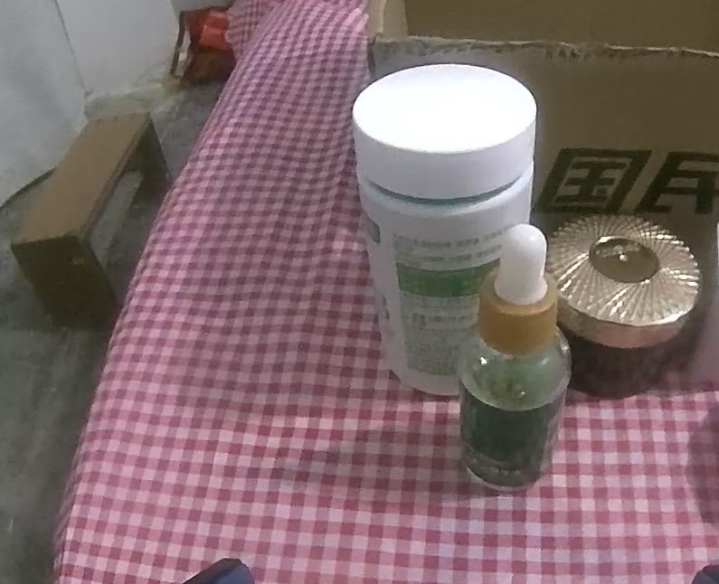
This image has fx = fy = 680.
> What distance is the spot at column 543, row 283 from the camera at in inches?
6.6 inches
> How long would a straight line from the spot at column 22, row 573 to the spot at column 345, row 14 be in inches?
27.8 inches
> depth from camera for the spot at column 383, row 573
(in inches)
8.0 inches
